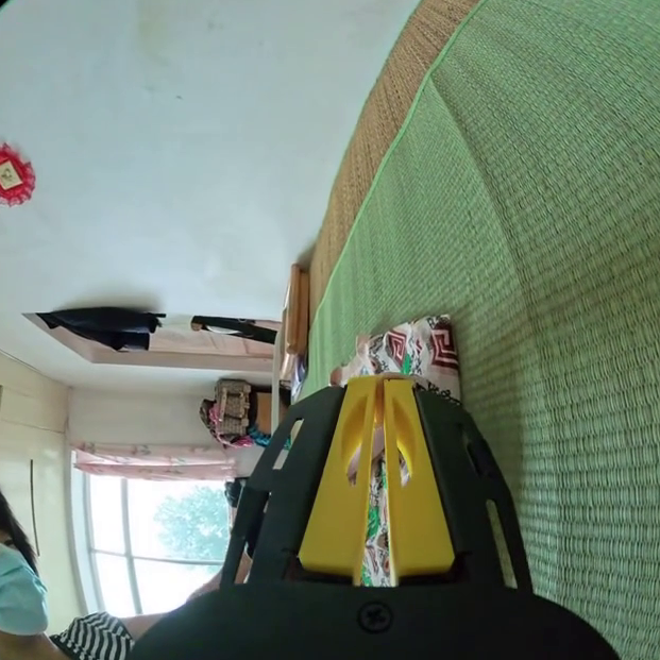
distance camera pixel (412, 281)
Roughly 286 mm from the viewpoint.
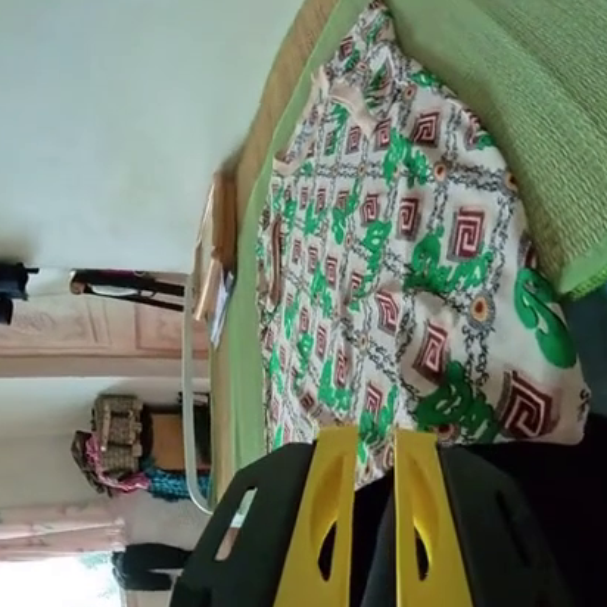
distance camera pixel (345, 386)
Roughly 410 mm from the viewpoint.
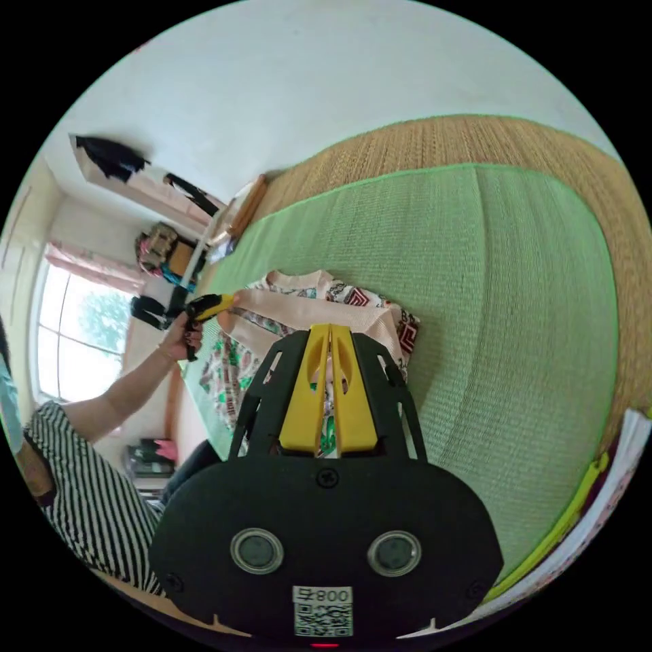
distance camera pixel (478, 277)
Roughly 176 mm from the viewpoint.
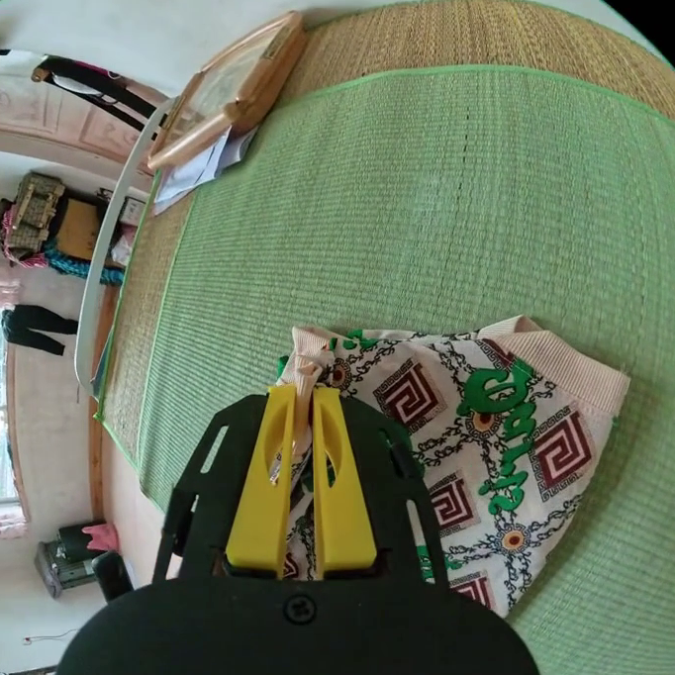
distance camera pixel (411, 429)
Roughly 192 mm from the viewpoint.
